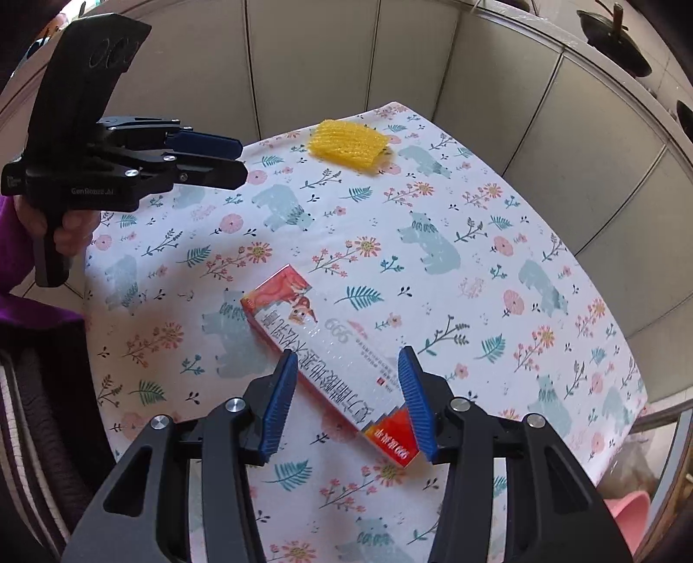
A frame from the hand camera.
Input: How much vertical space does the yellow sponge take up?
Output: Approximately 0.8 in.
